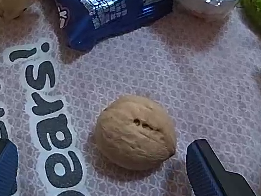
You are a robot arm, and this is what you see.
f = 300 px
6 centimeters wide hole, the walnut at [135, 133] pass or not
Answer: Yes.
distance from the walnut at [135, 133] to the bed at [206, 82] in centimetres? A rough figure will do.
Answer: 6 centimeters.
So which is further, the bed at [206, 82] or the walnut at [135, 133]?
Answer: The bed.
